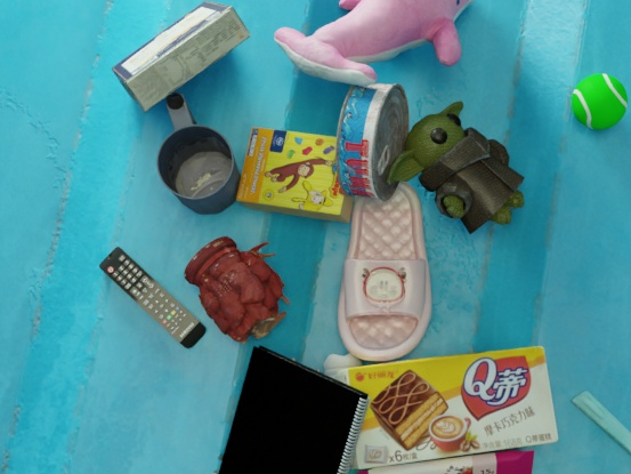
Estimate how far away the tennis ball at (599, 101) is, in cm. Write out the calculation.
Edges: (570, 101), (627, 101)
Real size parallel to the image plane ≈ 6.7 cm
Size in the image = 627 - 570 = 57 px
Focal length ≈ 1050 px
Distance from the camera = focal length * real size / size in the image = 1050 * 6.7 / 57 = 123.4 cm
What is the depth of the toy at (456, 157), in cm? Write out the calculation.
Edges: (408, 133), (523, 204)
Real size parallel to the image plane ≈ 15.5 cm
Size in the image = sqrt((523 - 408)^2 + (204 - 133)^2) = 135 px
Distance from the camera = focal length * real size / size in the image = 1050 * 15.5 / 135 = 120.6 cm
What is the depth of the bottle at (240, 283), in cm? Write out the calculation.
Edges: (232, 239), (232, 339)
Real size parallel to the image plane ≈ 11.3 cm
Size in the image = 339 - 239 = 100 px
Distance from the camera = focal length * real size / size in the image = 1050 * 11.3 / 100 = 118.7 cm
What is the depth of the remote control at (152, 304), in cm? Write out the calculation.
Edges: (108, 255), (198, 341)
Real size parallel to the image plane ≈ 14.4 cm
Size in the image = sqrt((198 - 108)^2 + (341 - 255)^2) = 124 px
Distance from the camera = focal length * real size / size in the image = 1050 * 14.4 / 124 = 121.9 cm
